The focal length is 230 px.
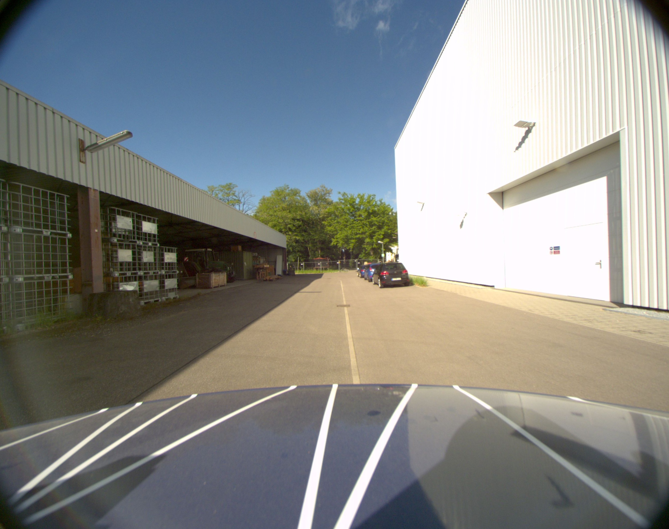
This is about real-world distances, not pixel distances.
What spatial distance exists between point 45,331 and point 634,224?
46.9 ft

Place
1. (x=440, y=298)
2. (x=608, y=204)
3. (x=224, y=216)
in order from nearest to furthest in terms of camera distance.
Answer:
(x=608, y=204)
(x=440, y=298)
(x=224, y=216)

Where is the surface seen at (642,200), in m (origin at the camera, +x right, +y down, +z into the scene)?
(6.91, -1.50, 5.29)

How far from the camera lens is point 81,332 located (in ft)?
19.8

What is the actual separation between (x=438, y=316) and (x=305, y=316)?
407 cm

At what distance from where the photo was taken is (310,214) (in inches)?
1971

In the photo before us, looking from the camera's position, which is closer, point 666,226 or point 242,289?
point 666,226

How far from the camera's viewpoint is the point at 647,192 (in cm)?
522

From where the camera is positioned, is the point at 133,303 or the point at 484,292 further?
the point at 484,292

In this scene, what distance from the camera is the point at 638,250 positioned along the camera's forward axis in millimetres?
5419

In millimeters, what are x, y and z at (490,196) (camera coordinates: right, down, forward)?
(7000, -3166, 10639)

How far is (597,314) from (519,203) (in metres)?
5.49

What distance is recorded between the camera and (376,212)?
43.8 meters

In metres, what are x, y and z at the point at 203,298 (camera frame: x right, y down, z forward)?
(-6.68, 1.56, 11.82)

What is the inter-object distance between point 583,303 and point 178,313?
1320 centimetres

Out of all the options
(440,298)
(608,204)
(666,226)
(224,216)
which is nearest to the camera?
(666,226)

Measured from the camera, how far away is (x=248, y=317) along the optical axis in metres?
7.41

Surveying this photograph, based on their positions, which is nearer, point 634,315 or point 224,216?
point 634,315

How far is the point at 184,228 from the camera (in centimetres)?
1851

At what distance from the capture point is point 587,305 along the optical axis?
7.04 metres

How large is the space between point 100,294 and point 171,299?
312 cm

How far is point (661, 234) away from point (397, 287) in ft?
32.9

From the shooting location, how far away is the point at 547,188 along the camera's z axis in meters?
8.44
